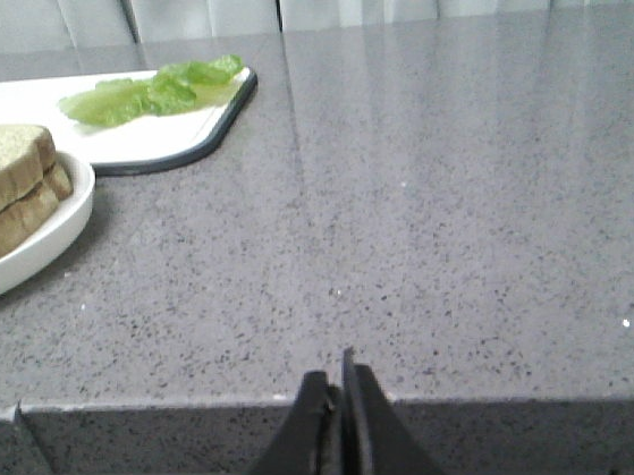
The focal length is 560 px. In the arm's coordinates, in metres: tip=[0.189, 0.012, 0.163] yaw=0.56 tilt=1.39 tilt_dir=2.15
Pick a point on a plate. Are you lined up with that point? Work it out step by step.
Plate: at (6, 272)
Going straight down, the gripper lands: below the image
Gap right in the image ≈ -0.149 m
Gap up in the image ≈ 0.125 m
Image right, in the arm's axes = (cos(yaw), sin(yaw)) = (cos(0.56), sin(0.56)) = (0.847, 0.531)
Image up, in the arm's axes = (-sin(yaw), cos(yaw)) = (-0.531, 0.847)
Move = gap right · image right + gap up · image up = -0.149 · (0.847, 0.531) + 0.125 · (-0.531, 0.847) = (-0.193, 0.027) m
Goal = tip + move = (0.189, 0.012) + (-0.193, 0.027) = (-0.004, 0.039) m
Length of the move = √((-0.193)² + 0.027²) = 0.195 m
Lined up (within 0.02 m)? 0.195 ≥ 0.02, so no
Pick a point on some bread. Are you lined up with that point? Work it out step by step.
Bread: at (18, 184)
Going straight down, the gripper lands: below the image
Gap right in the image ≈ -0.168 m
Gap up in the image ≈ 0.189 m
Image right, in the arm's axes = (cos(yaw), sin(yaw)) = (cos(0.56), sin(0.56)) = (0.847, 0.531)
Image up, in the arm's axes = (-sin(yaw), cos(yaw)) = (-0.531, 0.847)
Move = gap right · image right + gap up · image up = -0.168 · (0.847, 0.531) + 0.189 · (-0.531, 0.847) = (-0.243, 0.071) m
Goal = tip + move = (0.189, 0.012) + (-0.243, 0.071) = (-0.054, 0.083) m
Length of the move = √((-0.243)² + 0.071²) = 0.253 m
Lined up (within 0.02 m)? 0.253 ≥ 0.02, so no
